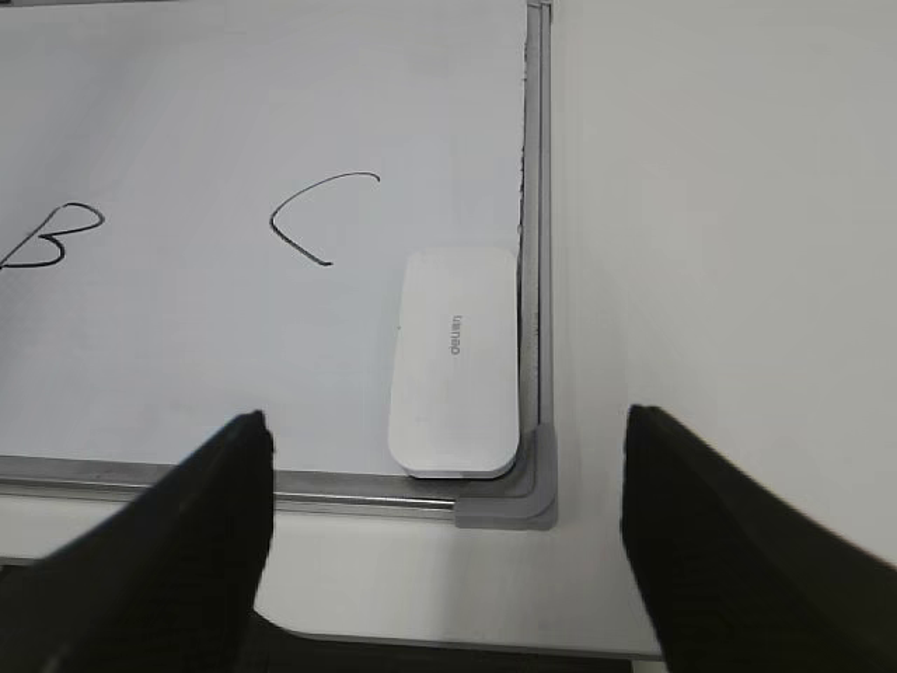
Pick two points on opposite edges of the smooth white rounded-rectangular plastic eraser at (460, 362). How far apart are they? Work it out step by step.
Real span ≈ 6.0 cm
Edge pixels: (395, 362), (517, 362)
Span in pixels = 517 − 395 = 122 px
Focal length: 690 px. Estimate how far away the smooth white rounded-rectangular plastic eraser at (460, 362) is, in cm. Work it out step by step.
Distance = focal length × real span ÷ span in pixels = 690 × 6.0 ÷ 122 = 33.9 cm
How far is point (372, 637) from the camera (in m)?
0.304
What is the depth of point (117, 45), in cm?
56.8
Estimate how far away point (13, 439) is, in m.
0.364
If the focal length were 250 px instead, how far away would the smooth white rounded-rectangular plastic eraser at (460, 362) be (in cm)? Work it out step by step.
Distance = focal length × real span ÷ span in pixels = 250 × 6.0 ÷ 122 = 12.3 cm
